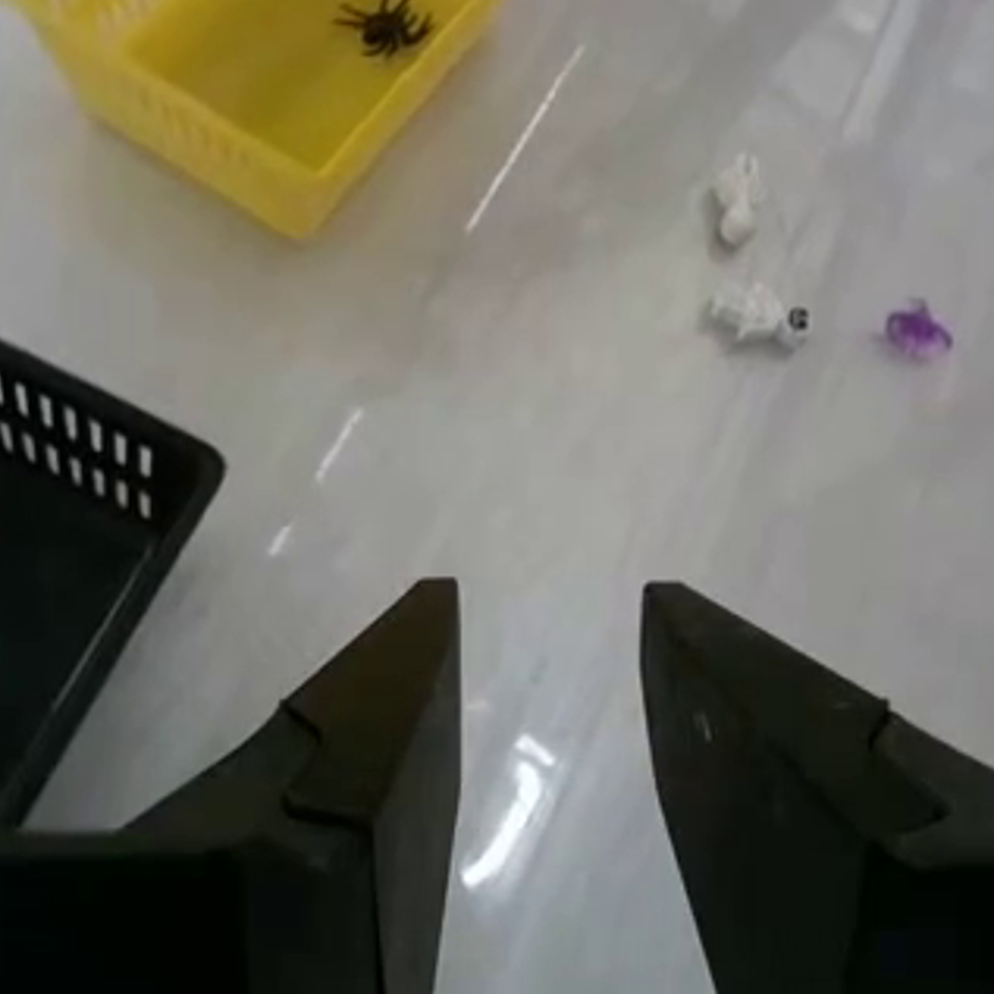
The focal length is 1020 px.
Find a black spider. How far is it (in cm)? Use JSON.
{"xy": [396, 29], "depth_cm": 35.8}
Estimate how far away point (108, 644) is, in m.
0.222
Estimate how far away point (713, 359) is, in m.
0.340
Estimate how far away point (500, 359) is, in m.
0.325
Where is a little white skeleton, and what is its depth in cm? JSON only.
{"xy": [744, 308], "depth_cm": 34.0}
